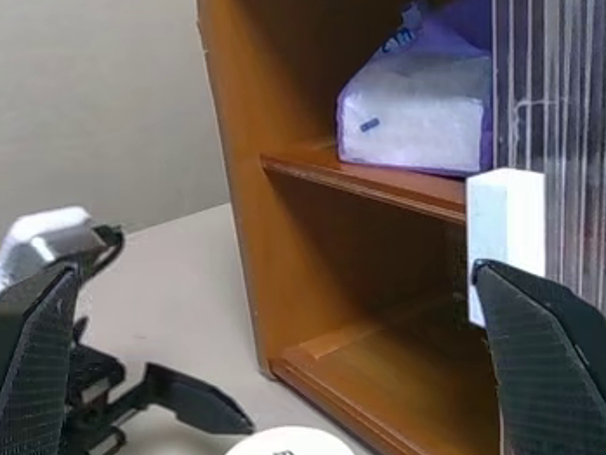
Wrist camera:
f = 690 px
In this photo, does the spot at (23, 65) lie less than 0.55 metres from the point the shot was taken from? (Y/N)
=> N
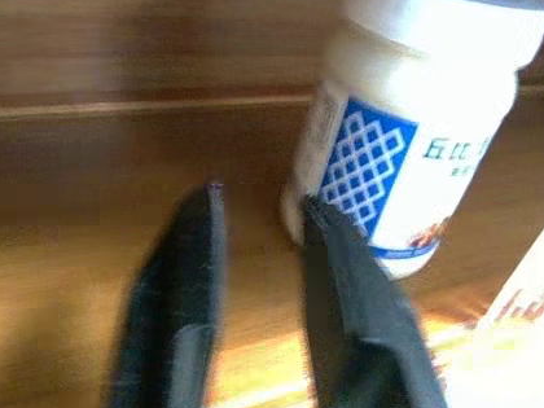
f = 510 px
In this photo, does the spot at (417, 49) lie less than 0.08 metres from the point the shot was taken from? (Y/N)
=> N
